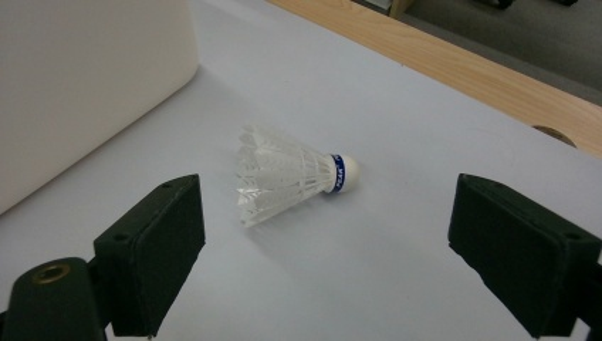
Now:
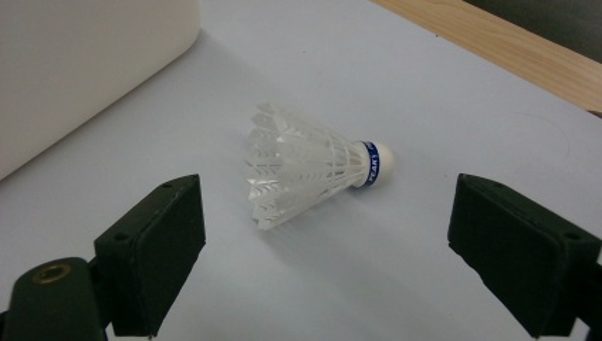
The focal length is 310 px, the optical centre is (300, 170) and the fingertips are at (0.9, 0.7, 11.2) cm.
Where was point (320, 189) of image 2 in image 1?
[295, 193]
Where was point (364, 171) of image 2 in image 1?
[332, 178]
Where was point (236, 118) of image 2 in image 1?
[227, 138]
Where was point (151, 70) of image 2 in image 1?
[155, 101]
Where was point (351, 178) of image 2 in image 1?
[321, 184]
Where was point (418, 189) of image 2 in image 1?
[381, 194]
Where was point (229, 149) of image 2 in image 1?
[221, 164]
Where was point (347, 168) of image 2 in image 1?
[316, 176]
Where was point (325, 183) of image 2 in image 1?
[299, 189]
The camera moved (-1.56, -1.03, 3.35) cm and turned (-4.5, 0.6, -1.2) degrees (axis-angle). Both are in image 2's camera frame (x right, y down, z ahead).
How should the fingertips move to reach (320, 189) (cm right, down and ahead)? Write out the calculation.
In image 1: (295, 193)
Lens distortion: small
Corrected for the turn = (295, 193) rotated by (4.5, -0.6, 1.2) degrees = (292, 168)
Parallax in x = 292 - 320 = -28 px
Pixels from centre = 292 - 300 = -8 px
Depth = (focal length * move right - pixels from centre * move ahead) / parallax = (310 * (-1.56) - (-8) * 3.35) / (-28) = (-483.6 - (-26.8)) / (-28) = -456.8 / (-28) = 16.3 cm
Right of the camera = (x - centre x) * depth / focal length = (320 - 300) * 16.3 / 310 = 1.1 cm
Down from the camera = (y - centre y) * depth / focal length = (189 - 170) * 16.3 / 310 = 1.0 cm
From the fingertips = (right, down, depth) - fingertips = (1.1, 1.0, 16.3) - (0.9, 0.7, 11.2) = (0.2, 0.3, 5.1) cm
Is that point where the fingertips would close? no
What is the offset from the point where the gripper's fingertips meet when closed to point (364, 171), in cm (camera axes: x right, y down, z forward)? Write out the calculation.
In image 1: (332, 178)
Lens distortion: small
Corrected for the turn = (332, 178) rotated by (4.5, -0.6, 1.2) degrees = (329, 154)
Parallax in x = 329 - 364 = -35 px
Pixels from centre = 329 - 300 = 29 px
Depth = (focal length * move right - pixels from centre * move ahead) / parallax = (310 * (-1.56) - 29 * 3.35) / (-35) = (-483.6 - 97.15) / (-35) = -580.75 / (-35) = 16.6 cm
Right of the camera = (x - centre x) * depth / focal length = (364 - 300) * 16.6 / 310 = 3.4 cm
Down from the camera = (y - centre y) * depth / focal length = (171 - 170) * 16.6 / 310 = 0.1 cm
From the fingertips = (right, down, depth) - fingertips = (3.4, 0.1, 16.6) - (0.9, 0.7, 11.2) = (2.5, -0.6, 5.4) cm
Is that point where the fingertips would close? no
